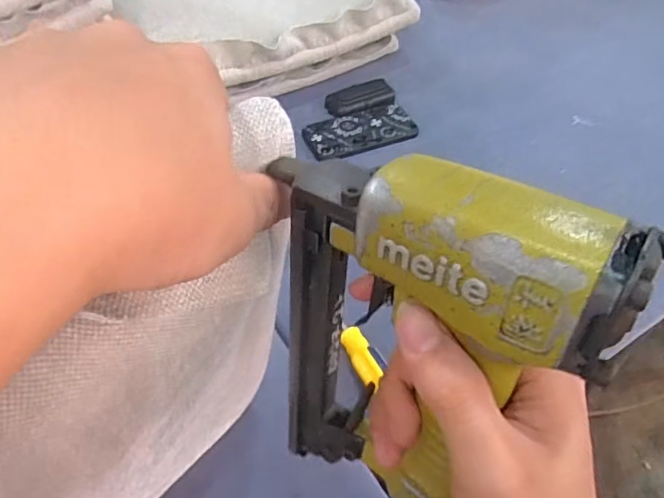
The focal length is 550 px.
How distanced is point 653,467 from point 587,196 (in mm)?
895

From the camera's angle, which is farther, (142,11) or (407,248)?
(142,11)

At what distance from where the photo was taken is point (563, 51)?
105.6 cm

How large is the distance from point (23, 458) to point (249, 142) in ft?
0.466

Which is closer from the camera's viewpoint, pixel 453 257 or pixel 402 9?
pixel 453 257

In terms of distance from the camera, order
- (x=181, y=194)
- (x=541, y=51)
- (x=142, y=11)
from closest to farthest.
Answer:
1. (x=181, y=194)
2. (x=142, y=11)
3. (x=541, y=51)

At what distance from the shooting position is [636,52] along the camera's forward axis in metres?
1.091

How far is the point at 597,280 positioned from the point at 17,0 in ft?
2.207

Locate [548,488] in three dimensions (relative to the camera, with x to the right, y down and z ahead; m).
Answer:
(0.078, 0.086, 0.201)

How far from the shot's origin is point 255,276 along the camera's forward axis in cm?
23.3

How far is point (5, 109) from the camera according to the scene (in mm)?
122

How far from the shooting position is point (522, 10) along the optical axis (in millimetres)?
1150

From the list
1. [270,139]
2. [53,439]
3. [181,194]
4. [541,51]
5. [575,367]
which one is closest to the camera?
[181,194]

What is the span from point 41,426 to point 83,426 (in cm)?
2.4

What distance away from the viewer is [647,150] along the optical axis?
2.715ft

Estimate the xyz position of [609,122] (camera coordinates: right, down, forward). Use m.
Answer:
(0.434, -0.198, 0.877)

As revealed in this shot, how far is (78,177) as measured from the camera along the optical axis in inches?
4.72

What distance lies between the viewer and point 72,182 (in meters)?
0.118

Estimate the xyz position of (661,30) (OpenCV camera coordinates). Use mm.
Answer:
(669, -445, 1139)

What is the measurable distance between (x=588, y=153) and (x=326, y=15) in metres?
0.445

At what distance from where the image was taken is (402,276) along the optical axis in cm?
19.2

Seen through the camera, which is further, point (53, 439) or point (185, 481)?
point (185, 481)

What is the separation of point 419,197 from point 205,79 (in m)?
0.081
